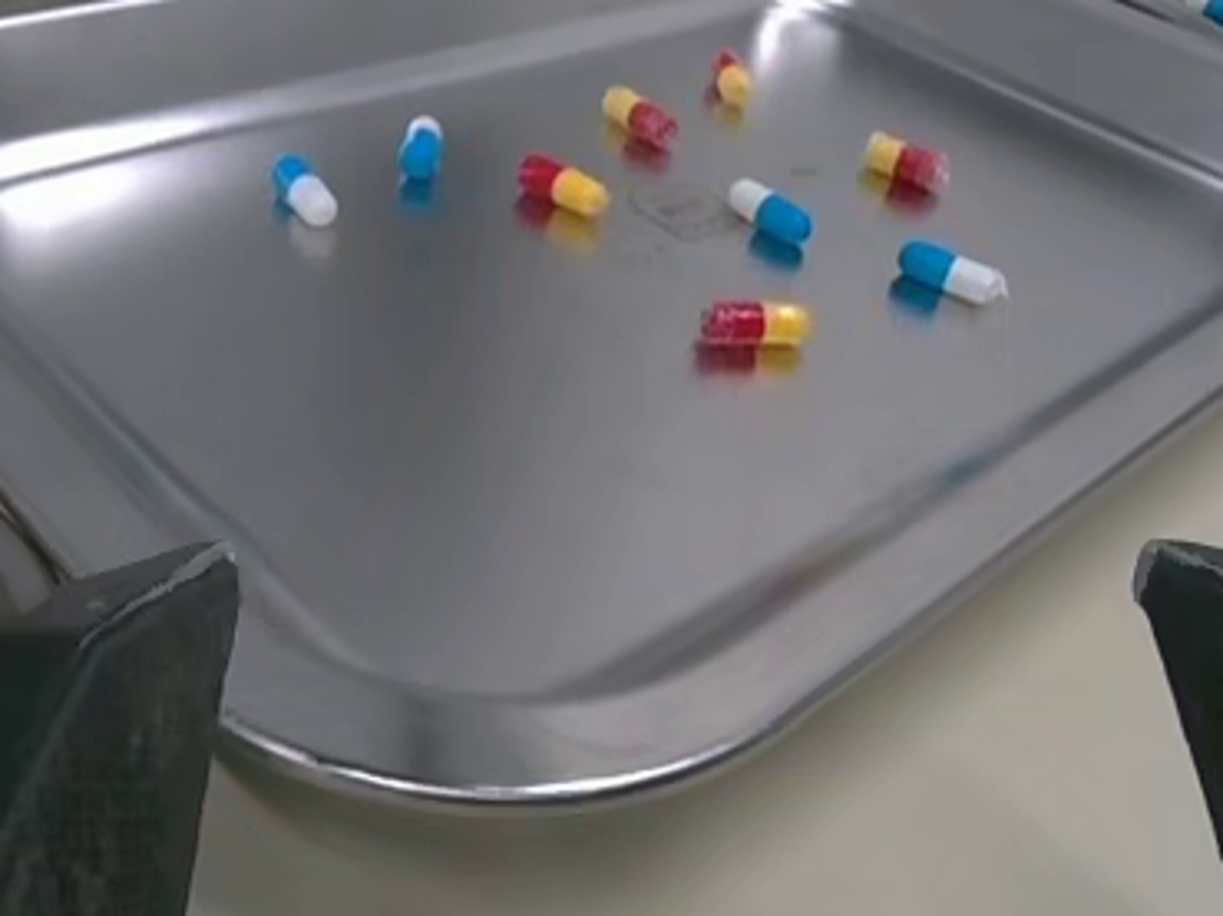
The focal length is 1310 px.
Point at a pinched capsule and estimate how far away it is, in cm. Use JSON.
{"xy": [755, 325], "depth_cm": 22.5}
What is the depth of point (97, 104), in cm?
25.1
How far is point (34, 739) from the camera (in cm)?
6.7
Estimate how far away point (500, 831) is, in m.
0.14
